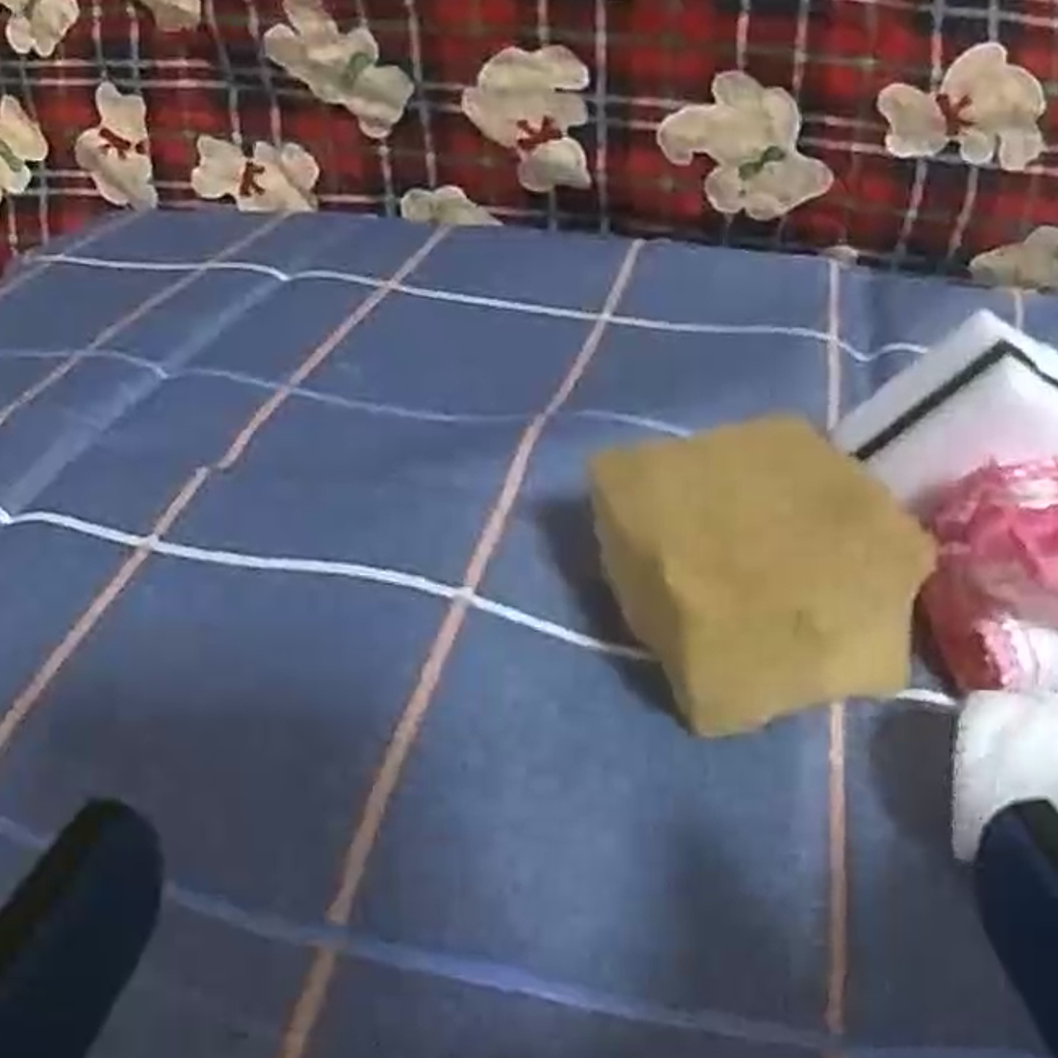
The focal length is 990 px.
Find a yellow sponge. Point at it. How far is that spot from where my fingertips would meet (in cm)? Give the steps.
Where the fingertips would meet: at (564, 786), depth ≈ 13.1 cm
Yellow sponge: at (768, 571), depth ≈ 19.4 cm
Ahead = object depth − fingertip depth = 19.4 − 13.1 = 6.3 cm
Right of the fingertips ≈ 4.0 cm
Down from the fingertips ≈ -2.6 cm
Straight-line distance = √(ahead² + right² + down²) = √(6.3² + 4.0² + (-2.6)²) = 7.9 cm
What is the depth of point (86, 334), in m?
0.349
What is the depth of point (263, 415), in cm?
30.3
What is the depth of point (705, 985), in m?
0.157
